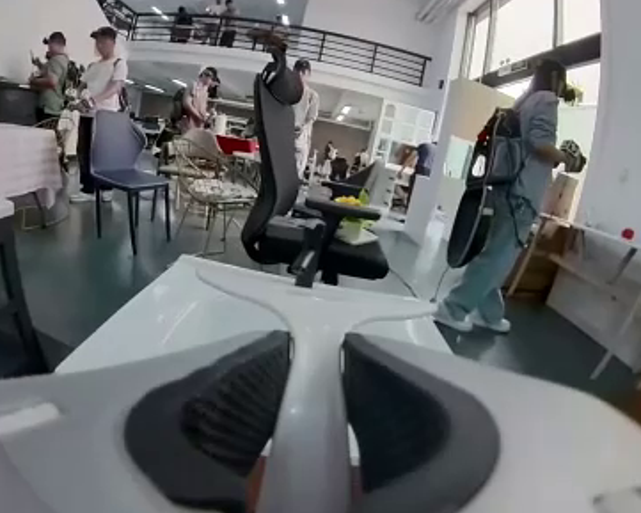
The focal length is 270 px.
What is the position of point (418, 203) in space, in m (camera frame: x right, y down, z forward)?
(1.212, -0.631, 3.151)

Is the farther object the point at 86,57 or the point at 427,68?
the point at 427,68

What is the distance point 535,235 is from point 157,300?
98.38 inches

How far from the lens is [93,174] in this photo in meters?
1.290

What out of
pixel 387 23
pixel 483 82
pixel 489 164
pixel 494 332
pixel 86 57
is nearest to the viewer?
pixel 489 164

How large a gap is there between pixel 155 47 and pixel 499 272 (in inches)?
313.39

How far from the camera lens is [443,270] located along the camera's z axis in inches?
94.54

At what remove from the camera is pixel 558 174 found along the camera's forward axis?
6.141ft

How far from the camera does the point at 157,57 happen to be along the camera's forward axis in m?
4.805

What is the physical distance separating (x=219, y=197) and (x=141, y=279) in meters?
0.607

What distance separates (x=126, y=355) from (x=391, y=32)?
7234 mm

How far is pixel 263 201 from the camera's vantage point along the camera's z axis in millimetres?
931

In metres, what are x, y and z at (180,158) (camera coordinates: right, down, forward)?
(-1.221, -0.805, 2.042)

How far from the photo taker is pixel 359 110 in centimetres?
570.2

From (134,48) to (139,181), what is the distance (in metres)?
6.700

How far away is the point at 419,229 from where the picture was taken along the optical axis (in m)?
3.069

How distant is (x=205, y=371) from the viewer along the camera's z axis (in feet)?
0.243

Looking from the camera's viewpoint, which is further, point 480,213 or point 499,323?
point 499,323

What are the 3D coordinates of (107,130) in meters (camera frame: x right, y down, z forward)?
(-1.363, -0.737, 1.299)

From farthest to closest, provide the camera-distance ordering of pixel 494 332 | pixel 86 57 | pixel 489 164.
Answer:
pixel 86 57
pixel 494 332
pixel 489 164

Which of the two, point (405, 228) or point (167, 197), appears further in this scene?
point (405, 228)

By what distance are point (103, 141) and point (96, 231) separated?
0.636 m

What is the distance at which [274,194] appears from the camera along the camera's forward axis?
0.898m
